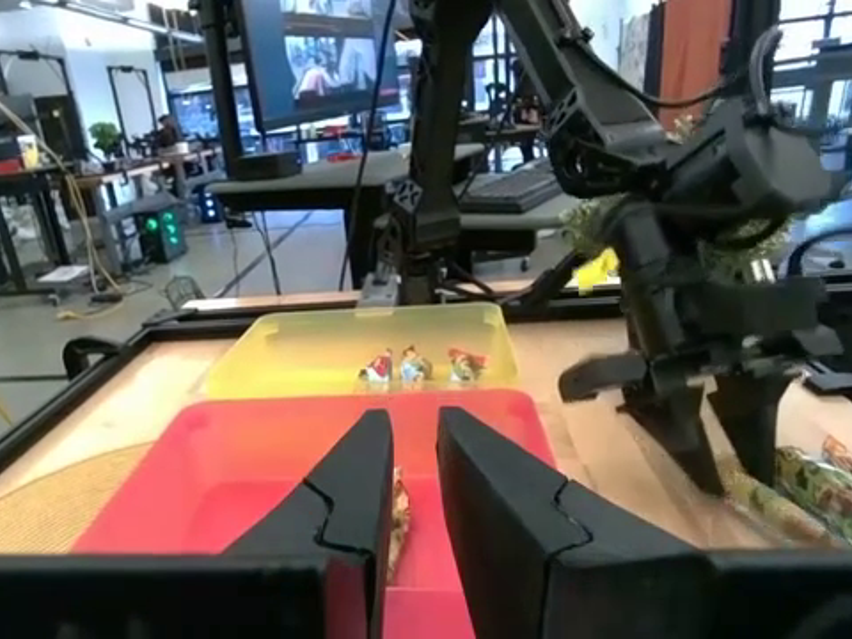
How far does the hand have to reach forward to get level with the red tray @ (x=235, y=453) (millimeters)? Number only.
296
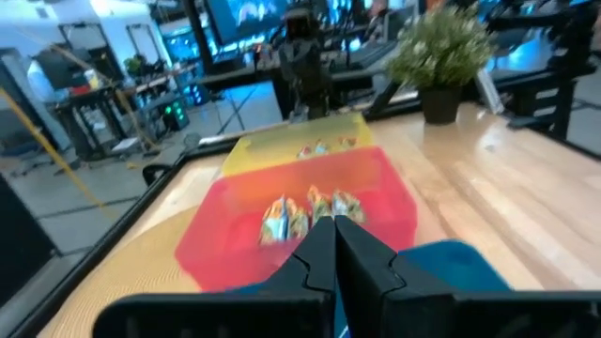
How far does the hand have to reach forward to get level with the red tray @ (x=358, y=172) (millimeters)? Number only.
342
